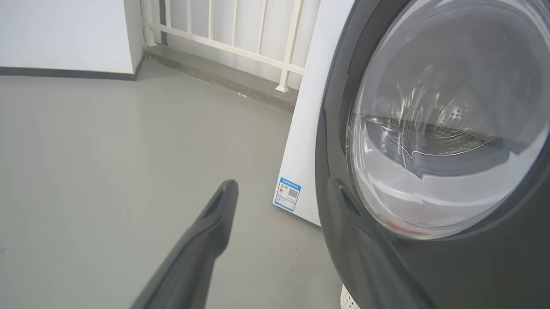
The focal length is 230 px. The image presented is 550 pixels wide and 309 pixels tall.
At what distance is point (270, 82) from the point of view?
1.367m

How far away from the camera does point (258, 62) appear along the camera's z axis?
4.454ft

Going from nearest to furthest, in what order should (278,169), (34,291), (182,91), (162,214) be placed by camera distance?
(34,291), (162,214), (278,169), (182,91)

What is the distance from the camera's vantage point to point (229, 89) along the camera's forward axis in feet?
4.645

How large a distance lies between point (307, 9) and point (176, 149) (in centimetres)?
90.8

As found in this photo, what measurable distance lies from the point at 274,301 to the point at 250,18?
1.289 m

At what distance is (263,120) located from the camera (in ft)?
3.982

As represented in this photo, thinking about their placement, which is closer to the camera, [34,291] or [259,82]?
[34,291]

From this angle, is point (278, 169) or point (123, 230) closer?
point (123, 230)

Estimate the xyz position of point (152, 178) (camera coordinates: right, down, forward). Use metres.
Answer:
(-0.405, 0.079, 0.764)

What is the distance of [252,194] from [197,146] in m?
0.337

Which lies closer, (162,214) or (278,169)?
(162,214)

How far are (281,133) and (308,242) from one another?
587mm

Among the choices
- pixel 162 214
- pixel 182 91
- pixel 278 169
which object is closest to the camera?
pixel 162 214

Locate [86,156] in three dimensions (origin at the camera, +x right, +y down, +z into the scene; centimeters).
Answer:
(-65.2, 0.8, 78.7)

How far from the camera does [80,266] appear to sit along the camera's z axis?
1.650 ft

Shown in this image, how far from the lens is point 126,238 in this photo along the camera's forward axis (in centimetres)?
58.1

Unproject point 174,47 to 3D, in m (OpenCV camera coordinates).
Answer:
(-0.690, -0.735, 1.545)

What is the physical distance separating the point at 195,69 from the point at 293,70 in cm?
63.9

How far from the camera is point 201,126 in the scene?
107.4 cm

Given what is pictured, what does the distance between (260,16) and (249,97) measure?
0.437m

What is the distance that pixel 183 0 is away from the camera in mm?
1322

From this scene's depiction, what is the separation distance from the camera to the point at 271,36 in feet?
4.007
